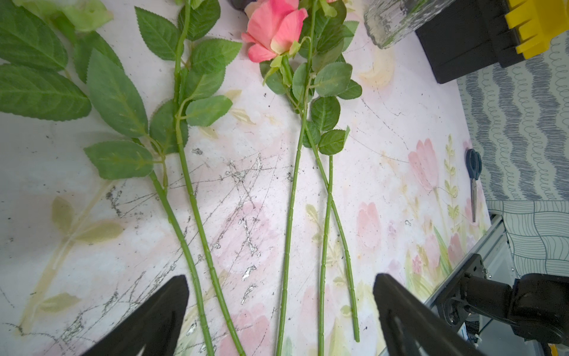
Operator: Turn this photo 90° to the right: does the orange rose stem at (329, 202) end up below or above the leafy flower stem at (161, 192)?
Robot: below
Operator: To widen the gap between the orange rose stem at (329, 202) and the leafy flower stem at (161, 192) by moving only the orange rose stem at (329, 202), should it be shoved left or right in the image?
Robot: right
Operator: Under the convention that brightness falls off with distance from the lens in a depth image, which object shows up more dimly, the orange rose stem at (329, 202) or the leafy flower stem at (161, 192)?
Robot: the orange rose stem
